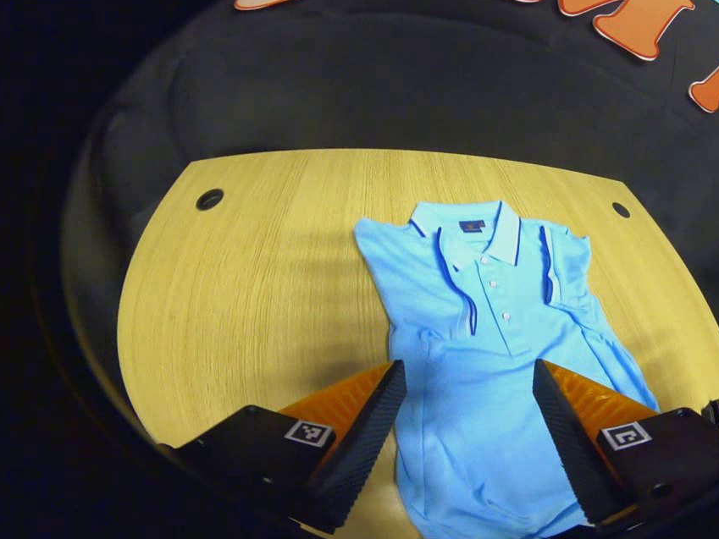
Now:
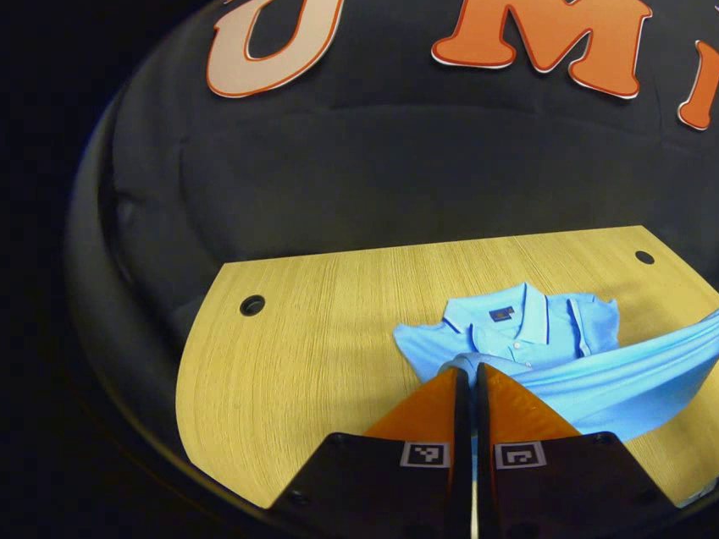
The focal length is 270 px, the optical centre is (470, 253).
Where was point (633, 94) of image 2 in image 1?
[651, 57]
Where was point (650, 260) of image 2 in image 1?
[626, 214]
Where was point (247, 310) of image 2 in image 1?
[204, 205]
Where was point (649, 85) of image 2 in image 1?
[668, 56]
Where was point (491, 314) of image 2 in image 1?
[461, 224]
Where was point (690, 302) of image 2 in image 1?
[657, 263]
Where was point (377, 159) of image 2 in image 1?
[378, 57]
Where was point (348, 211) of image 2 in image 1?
[333, 106]
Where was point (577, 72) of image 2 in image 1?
[601, 24]
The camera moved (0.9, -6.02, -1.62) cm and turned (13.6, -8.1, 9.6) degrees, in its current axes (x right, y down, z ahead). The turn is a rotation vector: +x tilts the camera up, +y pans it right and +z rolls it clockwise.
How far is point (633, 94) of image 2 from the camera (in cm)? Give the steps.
In image 1: (651, 57)
Lens distortion: too large to triangulate
Estimated depth ~ 32.2 cm
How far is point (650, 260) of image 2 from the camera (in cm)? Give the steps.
In image 1: (626, 214)
Lens distortion: too large to triangulate
Estimated depth ~ 55.8 cm
